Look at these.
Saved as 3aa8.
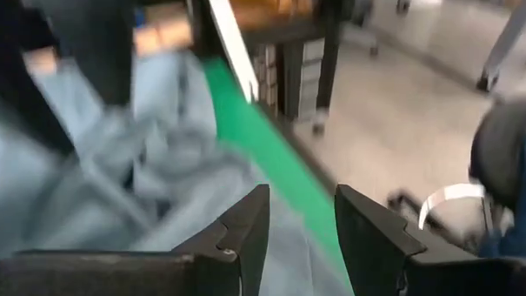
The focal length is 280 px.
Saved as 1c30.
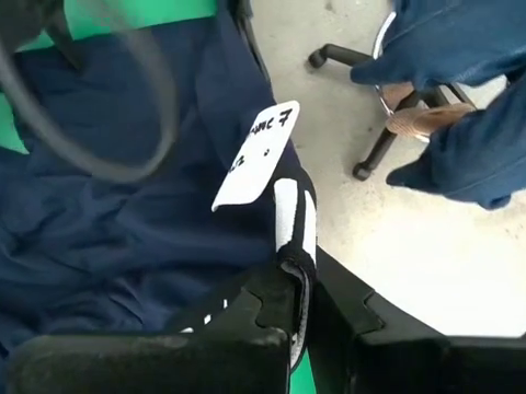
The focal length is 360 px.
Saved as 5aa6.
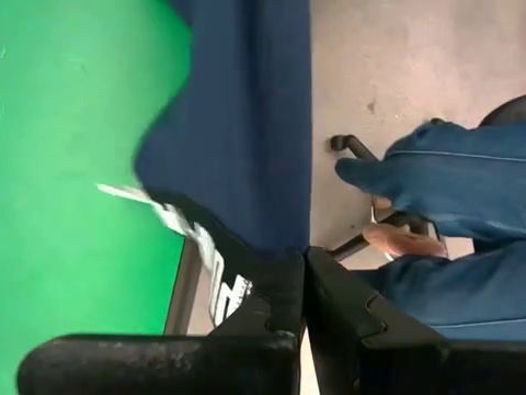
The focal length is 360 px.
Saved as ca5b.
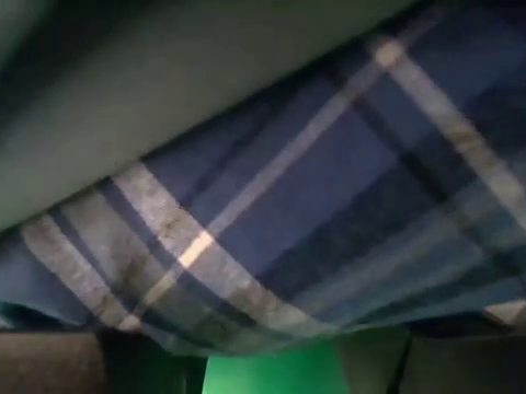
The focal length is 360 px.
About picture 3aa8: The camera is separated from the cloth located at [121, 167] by 229 mm.
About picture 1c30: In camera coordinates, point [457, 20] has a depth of 520 mm.
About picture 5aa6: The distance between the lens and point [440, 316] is 582 mm.
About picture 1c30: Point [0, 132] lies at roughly 273 mm from the camera.
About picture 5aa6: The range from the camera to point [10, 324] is 290 mm.
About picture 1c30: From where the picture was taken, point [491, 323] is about 1298 mm away.
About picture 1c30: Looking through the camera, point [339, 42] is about 1210 mm away.
